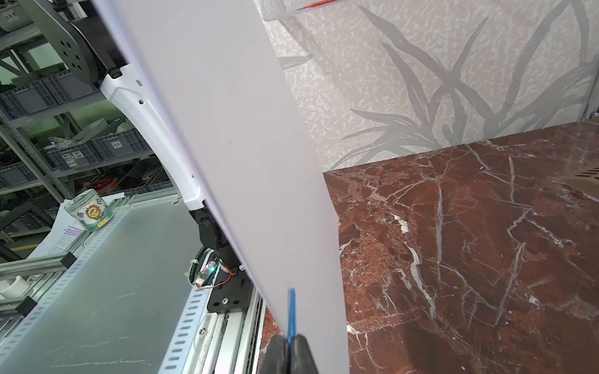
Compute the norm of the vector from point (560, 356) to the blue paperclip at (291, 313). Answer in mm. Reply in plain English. distance from point (560, 356) to the blue paperclip at (291, 313) is roughly 339 mm
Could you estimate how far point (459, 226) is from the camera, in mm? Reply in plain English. The distance between the lens and point (459, 226) is 446 mm.
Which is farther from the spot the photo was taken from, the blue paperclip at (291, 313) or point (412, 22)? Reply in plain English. Of the blue paperclip at (291, 313) and point (412, 22), the camera is farther from point (412, 22).
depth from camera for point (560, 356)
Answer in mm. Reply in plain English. Measured from the camera, point (560, 356) is 283 mm away.
